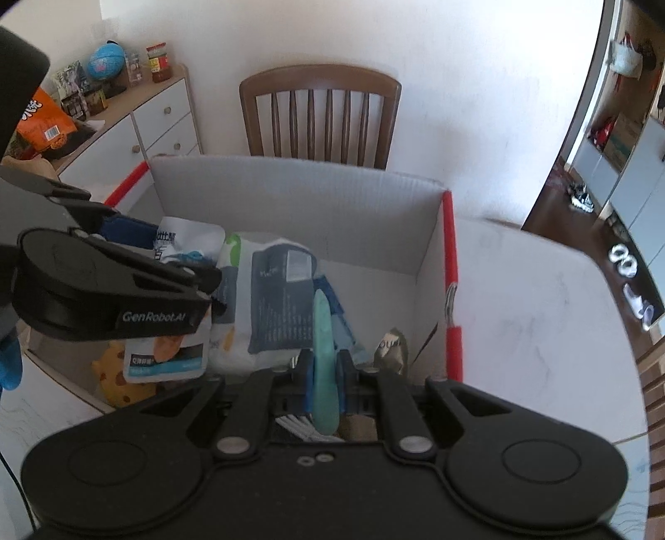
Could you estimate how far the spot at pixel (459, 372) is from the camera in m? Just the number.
0.136
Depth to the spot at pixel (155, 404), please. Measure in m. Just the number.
0.070
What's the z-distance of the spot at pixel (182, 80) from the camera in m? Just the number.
0.774
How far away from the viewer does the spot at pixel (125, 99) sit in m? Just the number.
0.670
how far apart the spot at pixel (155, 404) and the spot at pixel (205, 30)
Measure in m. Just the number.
1.064
